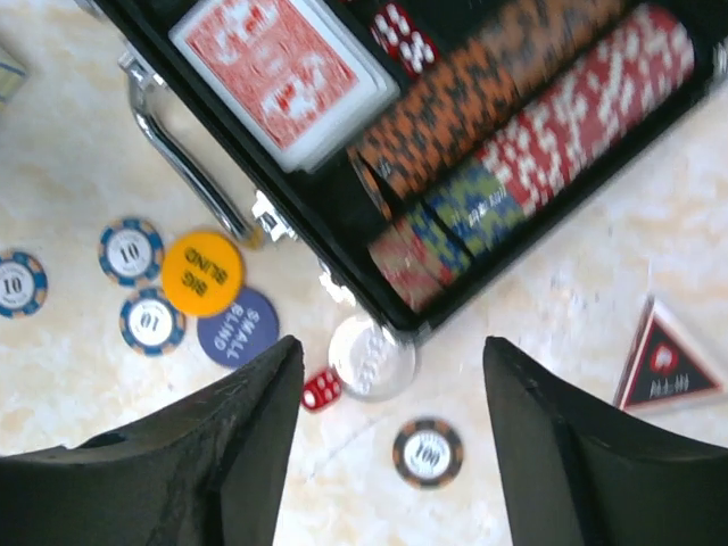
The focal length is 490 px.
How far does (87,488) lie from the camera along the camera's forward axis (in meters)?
0.05

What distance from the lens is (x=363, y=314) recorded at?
0.912 feet

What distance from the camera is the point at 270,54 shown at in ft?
0.82

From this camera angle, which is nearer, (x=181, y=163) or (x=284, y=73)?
(x=284, y=73)

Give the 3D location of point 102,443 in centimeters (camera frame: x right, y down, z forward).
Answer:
(-3.9, 2.5, 7.6)

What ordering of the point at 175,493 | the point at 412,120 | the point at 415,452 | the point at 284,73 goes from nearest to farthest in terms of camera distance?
the point at 175,493, the point at 412,120, the point at 284,73, the point at 415,452

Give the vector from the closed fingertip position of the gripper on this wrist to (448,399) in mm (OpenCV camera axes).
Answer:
(38, 50, 126)

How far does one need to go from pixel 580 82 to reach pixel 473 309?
126mm

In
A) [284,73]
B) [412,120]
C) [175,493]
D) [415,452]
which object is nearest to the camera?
[175,493]

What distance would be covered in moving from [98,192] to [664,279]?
0.33 metres

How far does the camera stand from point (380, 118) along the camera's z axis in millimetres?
237

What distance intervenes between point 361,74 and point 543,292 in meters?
0.15

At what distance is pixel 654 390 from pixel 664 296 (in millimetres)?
52

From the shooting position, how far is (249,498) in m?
0.10

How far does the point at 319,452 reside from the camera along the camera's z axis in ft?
0.95

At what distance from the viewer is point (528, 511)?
97 millimetres

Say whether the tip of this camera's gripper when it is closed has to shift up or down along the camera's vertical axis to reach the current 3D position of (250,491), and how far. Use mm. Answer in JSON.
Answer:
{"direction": "down", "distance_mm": 22}

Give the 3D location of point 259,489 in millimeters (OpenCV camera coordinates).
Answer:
(-22, 46, 106)

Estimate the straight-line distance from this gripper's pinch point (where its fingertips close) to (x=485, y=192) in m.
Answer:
0.10

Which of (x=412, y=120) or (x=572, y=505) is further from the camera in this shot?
(x=412, y=120)

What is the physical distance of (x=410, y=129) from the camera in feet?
0.74

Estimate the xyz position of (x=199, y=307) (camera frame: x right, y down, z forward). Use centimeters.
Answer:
(-9.2, 2.0, 28.8)

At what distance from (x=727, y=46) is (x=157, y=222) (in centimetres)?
33.0

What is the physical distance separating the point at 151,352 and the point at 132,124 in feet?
0.44

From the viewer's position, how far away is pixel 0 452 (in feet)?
1.06

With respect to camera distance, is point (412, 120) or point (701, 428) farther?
point (701, 428)

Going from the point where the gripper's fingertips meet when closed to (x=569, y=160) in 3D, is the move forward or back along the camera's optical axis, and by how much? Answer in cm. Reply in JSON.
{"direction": "forward", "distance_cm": 6.8}
